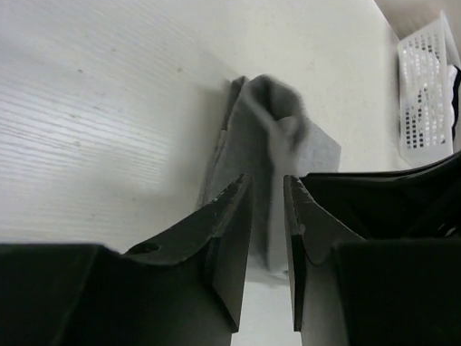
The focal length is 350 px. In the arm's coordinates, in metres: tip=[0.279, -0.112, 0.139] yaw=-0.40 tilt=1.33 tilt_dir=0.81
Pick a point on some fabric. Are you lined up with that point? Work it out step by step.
Fabric: pixel (269, 140)
Spot straight below the gripper: (105, 200)
Offset right in the image ≈ 0.133 m
Offset up in the image ≈ 0.064 m
Image right, in the arm's axes = (cos(yaw), sin(yaw)) = (cos(-0.40), sin(-0.40)) = (0.921, -0.389)
Image up, in the arm's axes = (-sin(yaw), cos(yaw)) = (0.389, 0.921)
Move = offset right × image right + offset up × image up = 0.133 × (0.921, -0.389) + 0.064 × (0.389, 0.921) = (0.147, 0.007) m
Target = tip + move = (0.279, -0.112) + (0.147, 0.007) = (0.426, -0.105) m
Distance to move = √(0.147² + 0.007²) = 0.147 m
Lined up (within 0.02 m)? 0.147 ≥ 0.02, so no
